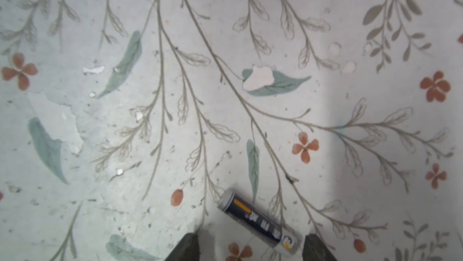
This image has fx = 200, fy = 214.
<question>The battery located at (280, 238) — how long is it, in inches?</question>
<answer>It measures roughly 1.9 inches.</answer>
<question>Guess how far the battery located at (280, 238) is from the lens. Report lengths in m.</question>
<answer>Close to 0.100 metres.</answer>
